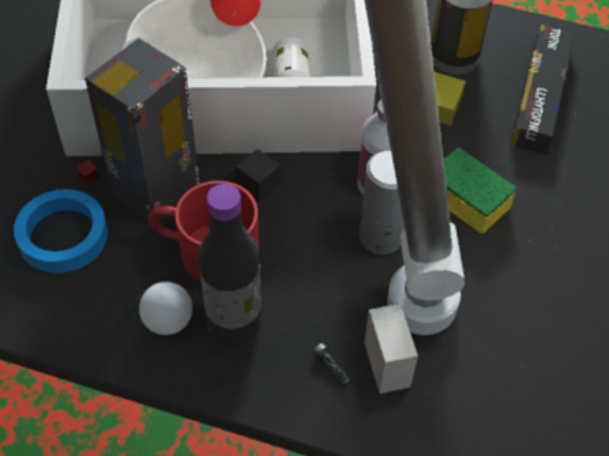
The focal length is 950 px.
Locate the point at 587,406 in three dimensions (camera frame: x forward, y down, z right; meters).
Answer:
(1.013, 0.190, 0.302)

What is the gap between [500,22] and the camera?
1.359m

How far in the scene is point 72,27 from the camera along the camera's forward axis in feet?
3.902

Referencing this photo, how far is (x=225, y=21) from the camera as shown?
120.7 centimetres

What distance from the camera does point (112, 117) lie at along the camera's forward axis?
102.2 cm

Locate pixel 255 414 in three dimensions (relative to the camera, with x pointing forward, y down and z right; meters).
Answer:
(1.003, 0.195, -0.051)

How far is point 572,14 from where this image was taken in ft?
8.701

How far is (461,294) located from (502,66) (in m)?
0.382

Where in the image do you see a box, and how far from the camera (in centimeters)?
[542,90], 123.2 centimeters

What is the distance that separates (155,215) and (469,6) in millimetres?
476

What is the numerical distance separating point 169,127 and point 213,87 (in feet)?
0.289

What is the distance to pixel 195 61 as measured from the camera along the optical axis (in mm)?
1248

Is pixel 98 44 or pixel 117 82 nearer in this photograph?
pixel 117 82

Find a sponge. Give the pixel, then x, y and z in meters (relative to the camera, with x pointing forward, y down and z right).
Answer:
(476, 191), at (1.128, -0.044, 0.204)

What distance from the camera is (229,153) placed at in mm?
1207

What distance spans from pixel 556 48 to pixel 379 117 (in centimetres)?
34.9

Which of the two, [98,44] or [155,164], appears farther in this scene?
[98,44]

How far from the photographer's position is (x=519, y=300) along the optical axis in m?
1.089
